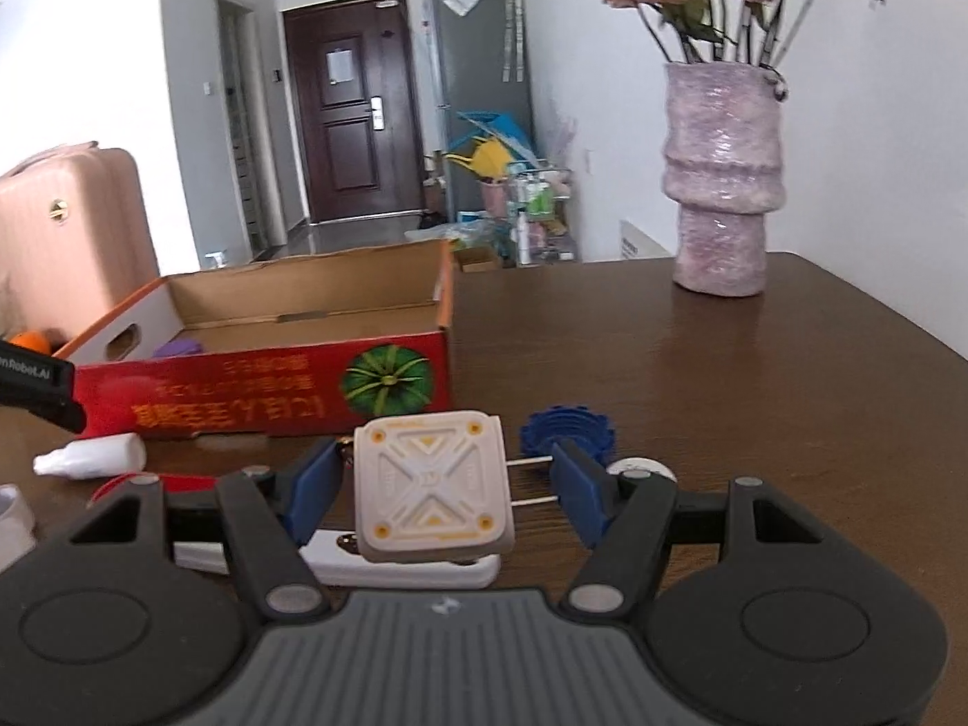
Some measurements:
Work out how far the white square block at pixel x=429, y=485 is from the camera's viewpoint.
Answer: 4.8 inches
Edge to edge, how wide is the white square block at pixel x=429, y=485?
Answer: 1.5 inches
